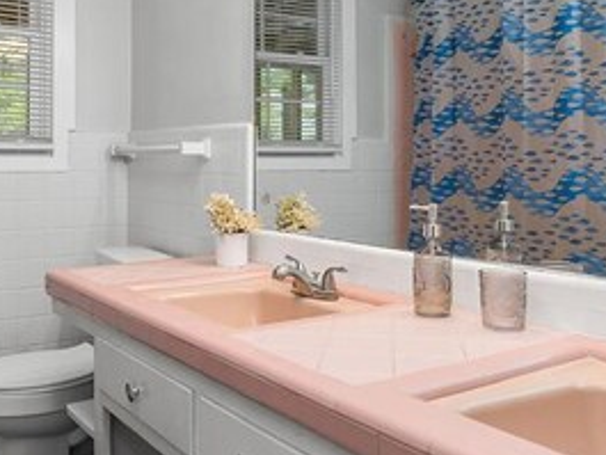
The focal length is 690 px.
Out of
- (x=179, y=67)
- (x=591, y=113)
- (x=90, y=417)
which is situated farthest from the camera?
(x=179, y=67)

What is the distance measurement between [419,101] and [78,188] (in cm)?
164

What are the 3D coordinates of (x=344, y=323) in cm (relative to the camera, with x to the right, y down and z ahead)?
(7, 19, 139)

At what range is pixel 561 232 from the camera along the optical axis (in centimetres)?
141

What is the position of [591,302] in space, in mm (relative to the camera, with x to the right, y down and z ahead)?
(509, 131, 1320)

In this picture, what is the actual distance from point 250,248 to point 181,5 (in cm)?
100

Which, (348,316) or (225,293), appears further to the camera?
(225,293)

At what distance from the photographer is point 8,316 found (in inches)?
104

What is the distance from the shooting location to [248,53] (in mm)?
2194

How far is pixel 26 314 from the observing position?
8.79 ft

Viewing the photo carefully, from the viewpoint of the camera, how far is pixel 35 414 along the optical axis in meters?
2.11

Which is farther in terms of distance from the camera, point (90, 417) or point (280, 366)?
point (90, 417)

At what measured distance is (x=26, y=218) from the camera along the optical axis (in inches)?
104

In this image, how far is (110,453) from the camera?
1702 millimetres

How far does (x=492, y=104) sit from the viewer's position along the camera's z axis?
1525mm

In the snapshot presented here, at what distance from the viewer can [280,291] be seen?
1824 millimetres

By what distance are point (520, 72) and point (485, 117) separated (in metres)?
0.12

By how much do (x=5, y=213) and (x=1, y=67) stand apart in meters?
0.58

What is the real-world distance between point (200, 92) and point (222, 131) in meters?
0.23

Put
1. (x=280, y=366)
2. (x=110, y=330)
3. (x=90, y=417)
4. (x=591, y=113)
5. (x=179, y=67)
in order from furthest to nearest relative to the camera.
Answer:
(x=179, y=67)
(x=90, y=417)
(x=110, y=330)
(x=591, y=113)
(x=280, y=366)

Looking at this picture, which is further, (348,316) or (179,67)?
(179,67)

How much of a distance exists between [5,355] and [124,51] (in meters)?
1.35

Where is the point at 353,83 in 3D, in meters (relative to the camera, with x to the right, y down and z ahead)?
(0.13, -0.39, 1.85)
